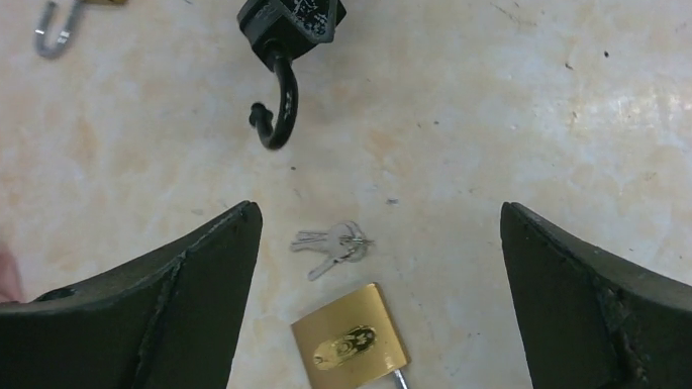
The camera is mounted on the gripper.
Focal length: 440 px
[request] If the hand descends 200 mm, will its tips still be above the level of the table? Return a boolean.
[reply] false
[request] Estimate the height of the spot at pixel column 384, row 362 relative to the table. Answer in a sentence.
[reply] Its height is 16 mm.
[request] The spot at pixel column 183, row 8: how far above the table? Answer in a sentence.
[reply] Its height is 0 mm.
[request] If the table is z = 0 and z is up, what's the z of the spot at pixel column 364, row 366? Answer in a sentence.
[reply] It's 17 mm up.
